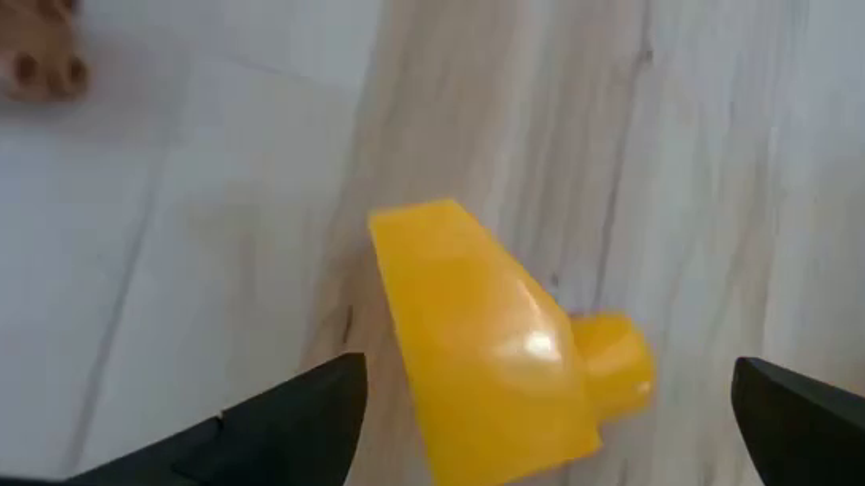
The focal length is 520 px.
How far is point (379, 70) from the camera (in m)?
0.14
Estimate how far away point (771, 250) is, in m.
0.16
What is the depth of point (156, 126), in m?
0.13
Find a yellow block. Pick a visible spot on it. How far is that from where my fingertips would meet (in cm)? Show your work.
Where the fingertips would meet: at (554, 376), depth ≈ 10.9 cm
Yellow block: at (480, 374), depth ≈ 10.5 cm
Forward = object depth - fingertip depth = 10.5 - 10.9 = -0.4 cm
Right of the fingertips ≈ -1.5 cm
Down from the fingertips ≈ -0.1 cm
Total distance = √(forward² + right² + down²) = √((-0.4)² + (-1.5)² + (-0.1)²) = 1.6 cm
